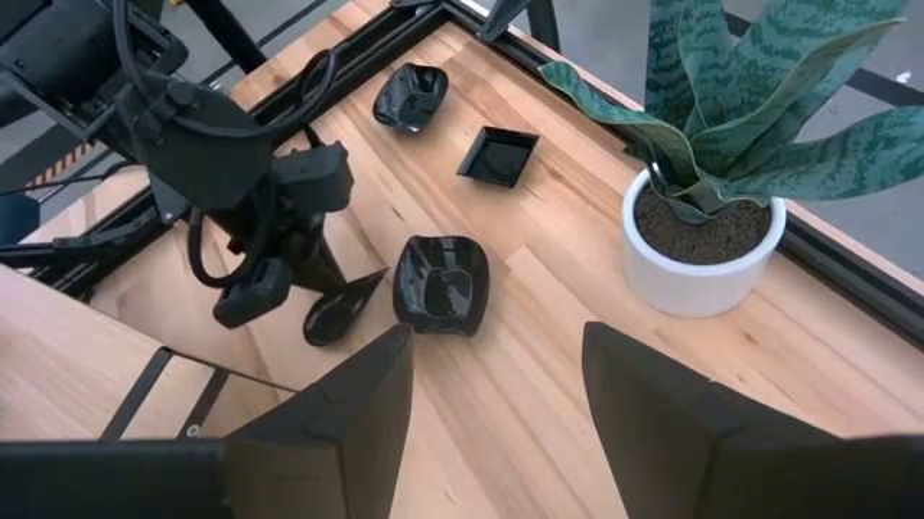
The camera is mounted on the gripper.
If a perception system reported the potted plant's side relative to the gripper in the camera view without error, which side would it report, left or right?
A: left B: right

B

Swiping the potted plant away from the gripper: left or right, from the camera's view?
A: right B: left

A

